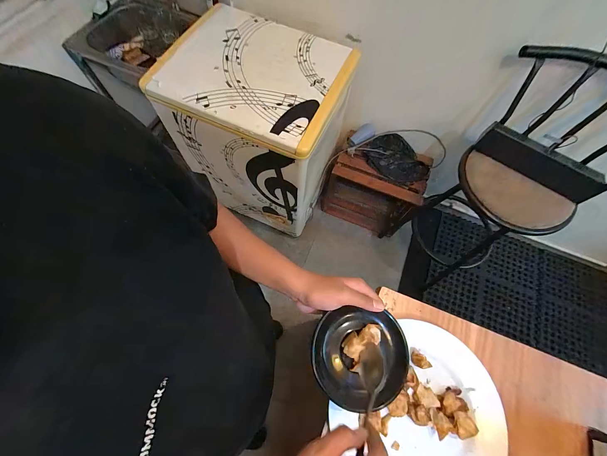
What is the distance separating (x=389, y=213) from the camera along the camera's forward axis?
1.58 m

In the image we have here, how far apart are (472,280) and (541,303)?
371 millimetres

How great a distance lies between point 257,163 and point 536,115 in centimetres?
102.3

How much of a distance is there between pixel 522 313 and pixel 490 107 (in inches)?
44.41

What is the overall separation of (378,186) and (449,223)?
63.7 cm

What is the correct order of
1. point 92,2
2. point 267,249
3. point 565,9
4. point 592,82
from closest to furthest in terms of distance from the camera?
point 267,249 < point 565,9 < point 592,82 < point 92,2

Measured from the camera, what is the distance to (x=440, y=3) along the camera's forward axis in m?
0.87

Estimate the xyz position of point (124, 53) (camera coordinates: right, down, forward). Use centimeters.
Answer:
(-81.6, -79.3, 117.2)

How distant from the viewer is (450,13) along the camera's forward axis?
0.92m

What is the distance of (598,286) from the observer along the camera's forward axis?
1339mm

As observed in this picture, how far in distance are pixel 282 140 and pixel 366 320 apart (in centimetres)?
61.1

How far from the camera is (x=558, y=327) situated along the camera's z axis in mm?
1364

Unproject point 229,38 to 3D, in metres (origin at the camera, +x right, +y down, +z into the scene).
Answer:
(-0.277, -0.709, 0.966)

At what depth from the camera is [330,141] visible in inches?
45.81

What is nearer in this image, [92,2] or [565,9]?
[565,9]

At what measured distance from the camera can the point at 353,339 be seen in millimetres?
353

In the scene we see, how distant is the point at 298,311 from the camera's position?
4.413 feet

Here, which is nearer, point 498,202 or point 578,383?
point 578,383

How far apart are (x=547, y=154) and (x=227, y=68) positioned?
108.8 cm

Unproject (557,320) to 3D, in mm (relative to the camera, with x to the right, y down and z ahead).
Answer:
(1354, 491, 1375)

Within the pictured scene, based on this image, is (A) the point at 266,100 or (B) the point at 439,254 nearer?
(A) the point at 266,100

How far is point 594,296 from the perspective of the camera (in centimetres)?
134.3

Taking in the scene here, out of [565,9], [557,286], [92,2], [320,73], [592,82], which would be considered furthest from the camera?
[557,286]
